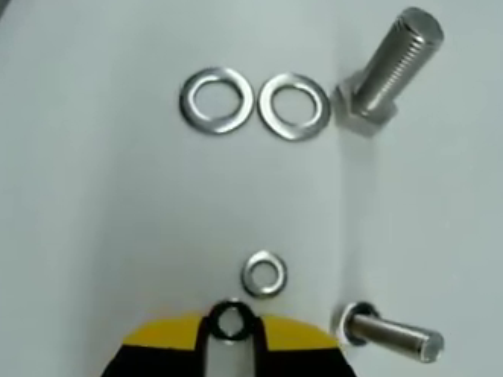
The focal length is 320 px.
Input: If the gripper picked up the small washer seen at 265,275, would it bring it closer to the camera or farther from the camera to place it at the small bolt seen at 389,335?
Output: Closer
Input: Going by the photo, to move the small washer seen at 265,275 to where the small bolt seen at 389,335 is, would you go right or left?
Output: Right
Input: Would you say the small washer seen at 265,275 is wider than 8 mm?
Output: Yes
